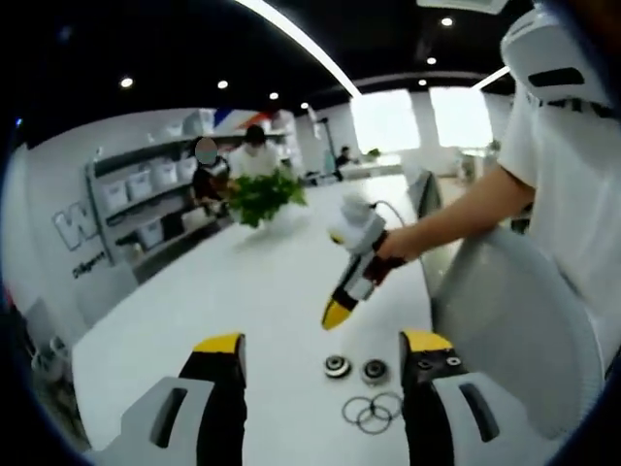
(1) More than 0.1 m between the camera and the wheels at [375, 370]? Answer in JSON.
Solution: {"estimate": true}
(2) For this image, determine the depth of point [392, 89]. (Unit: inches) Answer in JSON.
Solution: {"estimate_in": 152}
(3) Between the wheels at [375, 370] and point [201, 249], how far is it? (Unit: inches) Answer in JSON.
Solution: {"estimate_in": 43}
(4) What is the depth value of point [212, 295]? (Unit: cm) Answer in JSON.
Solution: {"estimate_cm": 56}
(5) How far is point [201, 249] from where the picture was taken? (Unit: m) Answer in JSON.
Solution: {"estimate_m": 1.03}
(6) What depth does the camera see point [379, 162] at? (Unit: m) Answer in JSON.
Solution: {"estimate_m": 3.49}
